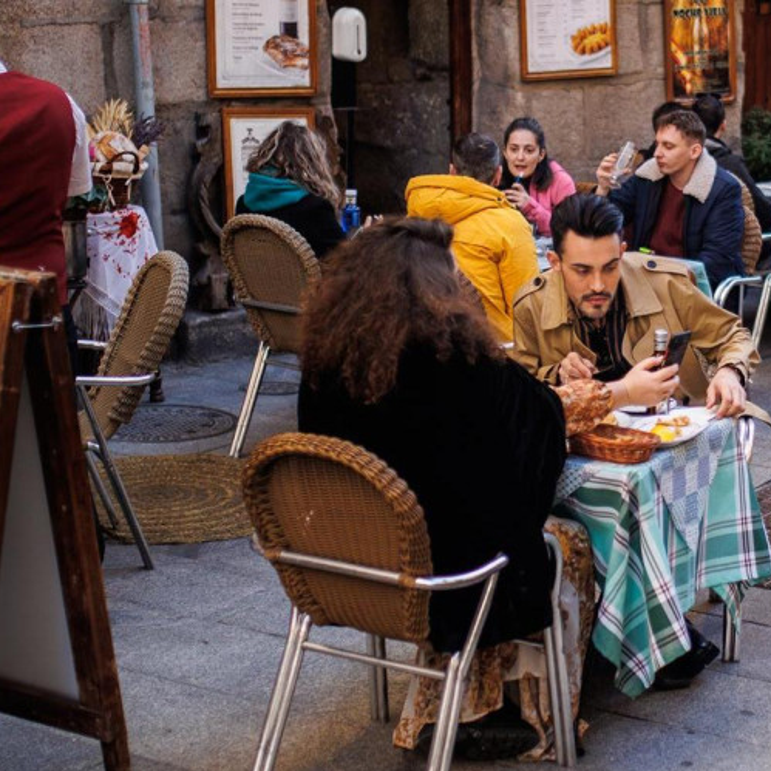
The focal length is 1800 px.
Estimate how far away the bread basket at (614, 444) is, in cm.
420.7
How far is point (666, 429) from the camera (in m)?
4.469
